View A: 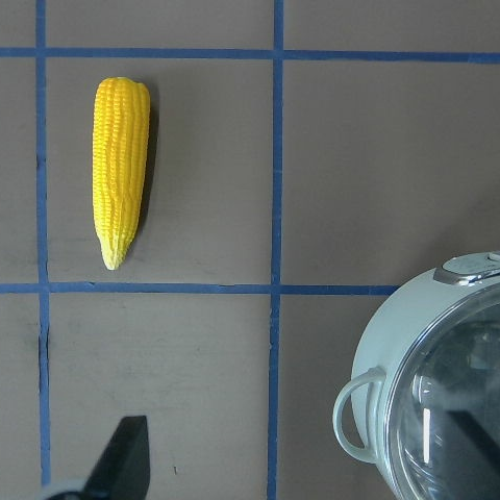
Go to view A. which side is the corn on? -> left
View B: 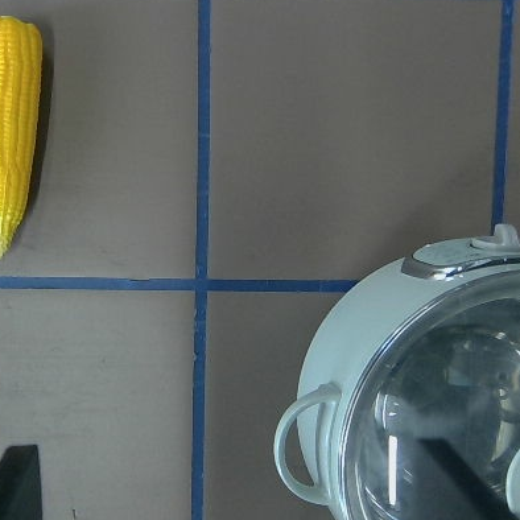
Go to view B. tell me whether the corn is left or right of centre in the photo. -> left
